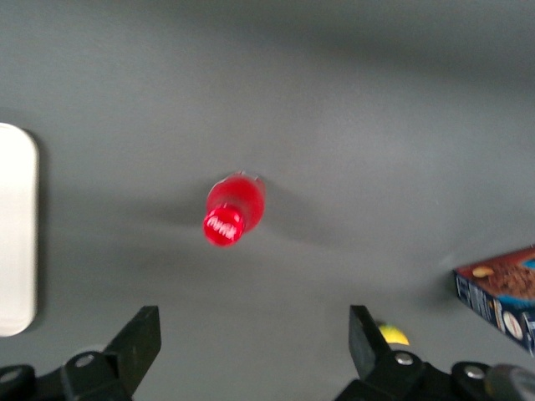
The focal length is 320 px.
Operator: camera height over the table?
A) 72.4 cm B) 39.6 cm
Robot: B
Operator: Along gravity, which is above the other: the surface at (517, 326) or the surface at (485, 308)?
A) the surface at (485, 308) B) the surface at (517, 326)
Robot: B
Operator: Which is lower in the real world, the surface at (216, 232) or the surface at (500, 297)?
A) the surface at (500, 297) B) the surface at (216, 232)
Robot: A
